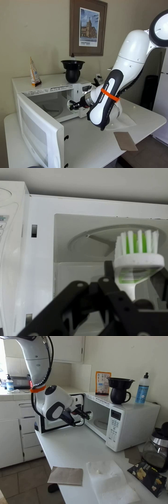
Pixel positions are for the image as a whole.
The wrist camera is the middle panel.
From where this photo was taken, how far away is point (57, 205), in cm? 33.1 centimetres
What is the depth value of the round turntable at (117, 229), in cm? 39.4 centimetres
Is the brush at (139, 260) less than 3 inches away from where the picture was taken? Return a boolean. False
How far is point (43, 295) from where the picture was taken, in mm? 262 millimetres
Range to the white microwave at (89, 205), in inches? 13.5 inches
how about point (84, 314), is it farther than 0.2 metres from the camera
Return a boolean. False
